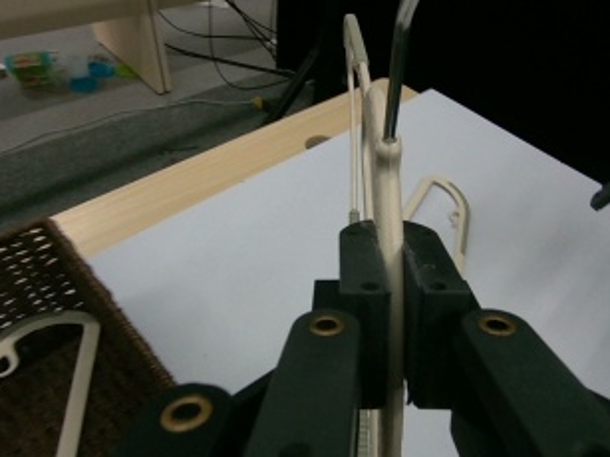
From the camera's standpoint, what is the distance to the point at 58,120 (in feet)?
5.669

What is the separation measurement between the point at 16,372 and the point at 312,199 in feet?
1.064

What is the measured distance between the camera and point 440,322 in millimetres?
76

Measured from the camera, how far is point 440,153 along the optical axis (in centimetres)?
60.3

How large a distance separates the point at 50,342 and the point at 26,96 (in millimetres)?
1795

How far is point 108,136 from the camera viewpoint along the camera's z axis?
5.516 ft

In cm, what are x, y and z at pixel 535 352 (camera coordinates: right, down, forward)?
(3.5, 1.9, 6.1)

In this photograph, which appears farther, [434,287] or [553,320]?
[553,320]

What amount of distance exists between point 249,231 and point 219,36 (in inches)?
82.86

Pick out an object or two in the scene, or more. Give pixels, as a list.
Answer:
- hanger (386, 197)

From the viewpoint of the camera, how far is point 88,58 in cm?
199.6

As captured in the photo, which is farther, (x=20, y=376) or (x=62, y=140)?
(x=62, y=140)

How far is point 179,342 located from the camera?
39.4 centimetres

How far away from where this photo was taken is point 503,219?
52.1cm

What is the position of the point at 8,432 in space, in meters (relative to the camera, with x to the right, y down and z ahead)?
(-0.214, 0.148, 0.335)

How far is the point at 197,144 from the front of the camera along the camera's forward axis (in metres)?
1.680

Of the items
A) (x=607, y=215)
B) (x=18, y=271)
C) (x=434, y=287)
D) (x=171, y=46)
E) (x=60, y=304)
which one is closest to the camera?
(x=434, y=287)

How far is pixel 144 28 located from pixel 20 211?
81.8cm
